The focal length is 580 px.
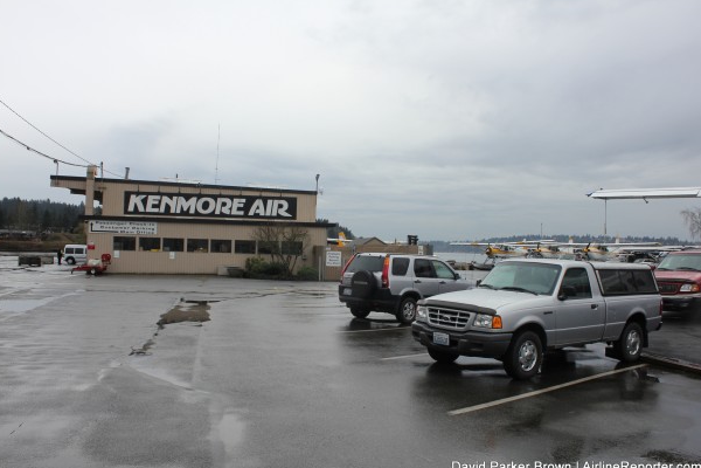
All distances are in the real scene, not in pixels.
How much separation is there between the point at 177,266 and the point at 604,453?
34046 millimetres

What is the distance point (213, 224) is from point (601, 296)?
30.7 m

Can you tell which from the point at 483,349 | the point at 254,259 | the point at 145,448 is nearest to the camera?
the point at 145,448

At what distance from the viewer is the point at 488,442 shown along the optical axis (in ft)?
19.5

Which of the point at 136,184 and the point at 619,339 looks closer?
the point at 619,339

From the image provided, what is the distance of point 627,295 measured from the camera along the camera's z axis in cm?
1066

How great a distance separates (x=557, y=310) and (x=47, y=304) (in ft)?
48.3

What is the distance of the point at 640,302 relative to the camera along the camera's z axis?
425 inches

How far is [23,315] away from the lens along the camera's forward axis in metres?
14.7

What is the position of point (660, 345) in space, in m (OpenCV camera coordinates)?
(6.76, 2.43, 12.73)

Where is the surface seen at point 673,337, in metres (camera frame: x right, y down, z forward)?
(7.76, 2.49, 14.04)

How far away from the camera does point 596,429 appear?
6.57 metres

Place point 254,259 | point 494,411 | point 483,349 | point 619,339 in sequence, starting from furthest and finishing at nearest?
point 254,259
point 619,339
point 483,349
point 494,411

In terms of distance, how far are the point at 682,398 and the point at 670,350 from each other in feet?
14.1

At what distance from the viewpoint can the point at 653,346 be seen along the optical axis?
12.5m

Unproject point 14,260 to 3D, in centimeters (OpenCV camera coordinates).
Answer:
(-3282, 257, 5649)

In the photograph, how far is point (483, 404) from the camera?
24.4 feet

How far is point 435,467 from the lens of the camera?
5.20 m

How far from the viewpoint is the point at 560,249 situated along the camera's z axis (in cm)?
6711

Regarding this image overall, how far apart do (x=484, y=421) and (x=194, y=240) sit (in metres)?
33.0

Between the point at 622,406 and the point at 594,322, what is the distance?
246cm

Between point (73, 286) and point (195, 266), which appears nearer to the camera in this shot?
point (73, 286)

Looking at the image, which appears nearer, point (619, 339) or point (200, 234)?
point (619, 339)
